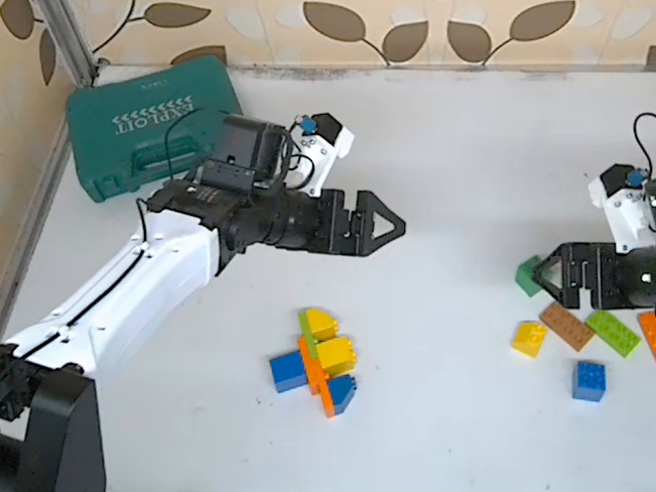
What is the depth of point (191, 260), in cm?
57.9
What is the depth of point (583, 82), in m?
1.22
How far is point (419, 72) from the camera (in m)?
1.24
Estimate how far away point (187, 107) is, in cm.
111.1
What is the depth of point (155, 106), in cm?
111.3
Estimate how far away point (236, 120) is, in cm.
68.1
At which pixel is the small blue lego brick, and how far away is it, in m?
(289, 371), 0.882 m
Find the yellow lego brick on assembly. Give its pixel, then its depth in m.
(338, 355), 0.896 m
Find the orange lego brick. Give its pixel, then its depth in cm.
(319, 379), 87.4 cm
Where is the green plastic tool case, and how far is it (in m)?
(131, 135), 1.089 m
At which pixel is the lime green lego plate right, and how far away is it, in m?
(610, 329), 0.934 m
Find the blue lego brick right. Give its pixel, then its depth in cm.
(589, 376), 86.6 cm
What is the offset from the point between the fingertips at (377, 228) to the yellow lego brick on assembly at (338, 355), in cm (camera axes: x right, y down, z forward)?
-4.9, 16.0, 5.7
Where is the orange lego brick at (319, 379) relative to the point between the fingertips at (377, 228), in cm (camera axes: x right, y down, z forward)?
-6.8, 18.2, 3.6
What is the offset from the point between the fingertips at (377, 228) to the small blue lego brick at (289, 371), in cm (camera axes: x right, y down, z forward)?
-10.5, 17.5, 4.3
